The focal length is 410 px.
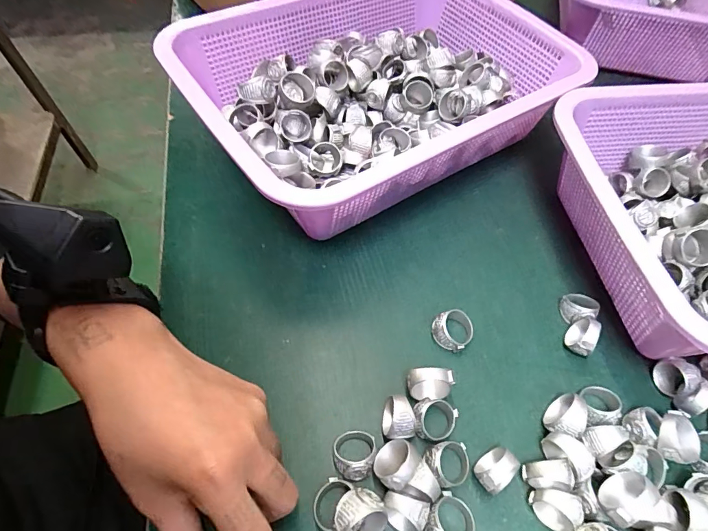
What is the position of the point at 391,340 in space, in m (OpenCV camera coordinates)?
(0.027, 0.053, 0.284)

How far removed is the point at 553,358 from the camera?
274mm

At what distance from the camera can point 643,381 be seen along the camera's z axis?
0.860ft

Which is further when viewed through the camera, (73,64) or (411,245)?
(73,64)

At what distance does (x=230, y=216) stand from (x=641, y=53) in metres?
0.47

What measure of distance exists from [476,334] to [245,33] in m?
0.31

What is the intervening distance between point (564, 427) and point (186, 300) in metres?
0.26

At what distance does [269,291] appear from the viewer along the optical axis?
30.0 centimetres

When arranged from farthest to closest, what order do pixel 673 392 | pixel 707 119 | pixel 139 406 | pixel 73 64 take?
1. pixel 73 64
2. pixel 707 119
3. pixel 673 392
4. pixel 139 406

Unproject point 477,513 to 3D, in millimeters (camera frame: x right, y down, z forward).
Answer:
(69, 139, 220)

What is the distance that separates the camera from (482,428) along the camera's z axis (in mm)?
248

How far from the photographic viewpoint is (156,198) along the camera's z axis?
1.28 m

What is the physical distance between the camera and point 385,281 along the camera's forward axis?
0.31 metres

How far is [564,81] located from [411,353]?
243 millimetres

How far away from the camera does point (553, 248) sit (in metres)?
0.33

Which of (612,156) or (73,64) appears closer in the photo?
(612,156)

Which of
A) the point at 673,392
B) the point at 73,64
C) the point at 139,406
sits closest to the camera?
the point at 139,406

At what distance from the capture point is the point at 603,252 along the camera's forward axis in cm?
28.9

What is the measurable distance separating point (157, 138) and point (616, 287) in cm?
142.6

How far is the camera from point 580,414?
22.7cm

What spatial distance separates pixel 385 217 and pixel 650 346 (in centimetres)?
21.0

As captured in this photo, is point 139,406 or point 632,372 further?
point 632,372

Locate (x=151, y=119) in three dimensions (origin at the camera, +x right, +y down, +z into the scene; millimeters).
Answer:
(-643, -463, 1393)
